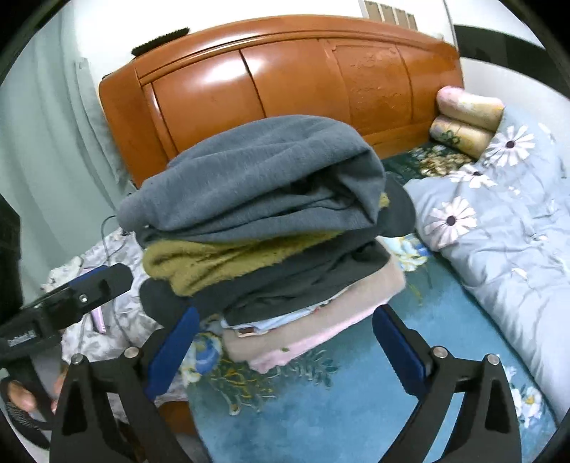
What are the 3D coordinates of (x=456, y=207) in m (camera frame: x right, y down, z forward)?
(0.403, -0.088, 0.390)

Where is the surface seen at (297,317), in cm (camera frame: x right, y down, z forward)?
(1.9, 10.0, 29.2)

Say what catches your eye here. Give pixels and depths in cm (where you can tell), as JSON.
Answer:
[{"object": "dark garment", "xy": [306, 281], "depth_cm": 24.5}, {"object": "olive fuzzy garment", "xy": [213, 260], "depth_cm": 18.5}, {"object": "grey flowered quilt", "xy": [498, 220]}, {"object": "grey sweater", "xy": [256, 178], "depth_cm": 15.4}]

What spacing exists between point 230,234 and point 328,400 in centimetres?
29.0

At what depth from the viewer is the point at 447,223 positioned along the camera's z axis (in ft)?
1.258

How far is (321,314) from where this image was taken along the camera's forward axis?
0.303 m

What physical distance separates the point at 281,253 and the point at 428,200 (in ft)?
1.446

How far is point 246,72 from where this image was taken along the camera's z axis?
0.450 m

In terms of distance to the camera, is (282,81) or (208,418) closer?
(208,418)

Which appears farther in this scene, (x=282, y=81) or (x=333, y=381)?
(x=282, y=81)

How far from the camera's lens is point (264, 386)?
0.304 meters

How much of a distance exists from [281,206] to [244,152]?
53 millimetres

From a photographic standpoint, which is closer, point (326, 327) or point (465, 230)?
point (326, 327)

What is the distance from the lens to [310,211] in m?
0.169

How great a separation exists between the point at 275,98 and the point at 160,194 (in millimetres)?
519

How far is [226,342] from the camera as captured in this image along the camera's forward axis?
30.0 cm

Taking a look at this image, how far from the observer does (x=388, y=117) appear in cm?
66.9

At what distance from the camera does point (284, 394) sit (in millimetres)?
290
